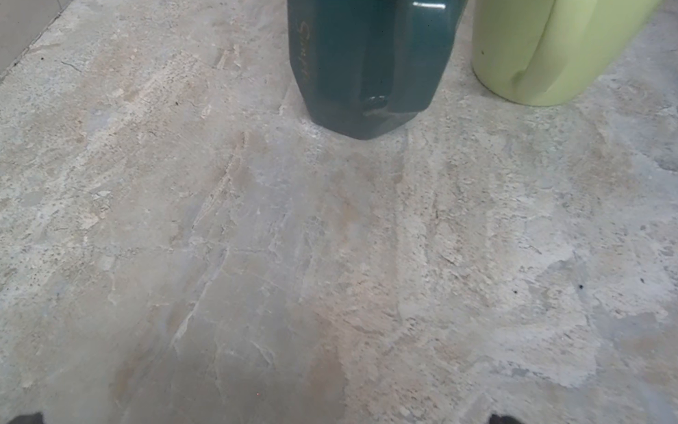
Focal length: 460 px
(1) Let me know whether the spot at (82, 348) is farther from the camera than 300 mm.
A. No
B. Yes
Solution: A.
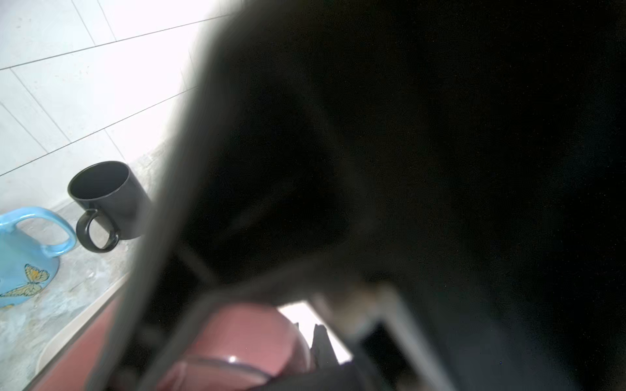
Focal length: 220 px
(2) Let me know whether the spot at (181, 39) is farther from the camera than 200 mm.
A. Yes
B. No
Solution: A.
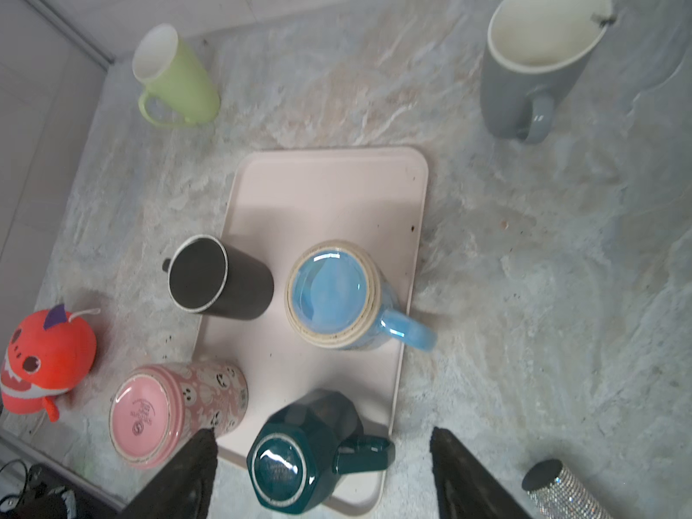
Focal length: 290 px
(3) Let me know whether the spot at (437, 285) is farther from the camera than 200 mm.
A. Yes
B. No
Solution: A.
